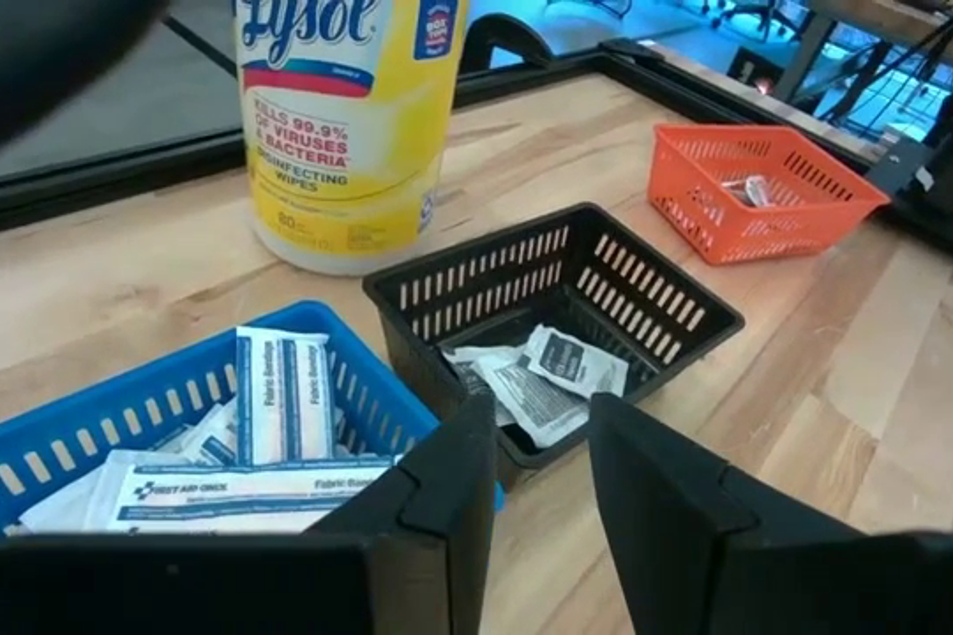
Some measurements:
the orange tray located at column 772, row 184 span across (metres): 0.179
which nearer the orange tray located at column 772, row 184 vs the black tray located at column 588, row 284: black tray
